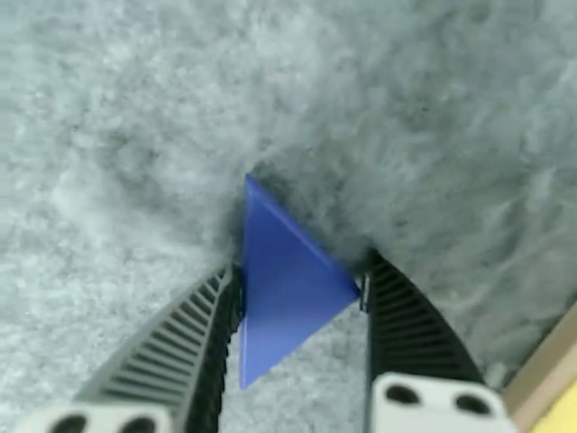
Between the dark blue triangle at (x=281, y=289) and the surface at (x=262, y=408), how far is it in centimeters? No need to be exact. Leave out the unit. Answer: 5
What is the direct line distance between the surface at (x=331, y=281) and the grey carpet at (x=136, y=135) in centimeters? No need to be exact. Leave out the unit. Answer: 7
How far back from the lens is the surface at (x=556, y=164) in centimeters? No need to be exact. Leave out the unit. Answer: 11
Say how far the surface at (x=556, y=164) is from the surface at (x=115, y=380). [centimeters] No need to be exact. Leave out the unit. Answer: 12
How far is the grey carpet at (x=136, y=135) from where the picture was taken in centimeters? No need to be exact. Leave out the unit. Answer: 10
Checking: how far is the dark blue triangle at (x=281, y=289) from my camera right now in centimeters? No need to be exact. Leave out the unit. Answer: 12
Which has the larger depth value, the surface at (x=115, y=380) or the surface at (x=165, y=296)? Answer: surface at (x=165, y=296)
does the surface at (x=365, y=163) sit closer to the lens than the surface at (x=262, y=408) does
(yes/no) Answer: yes
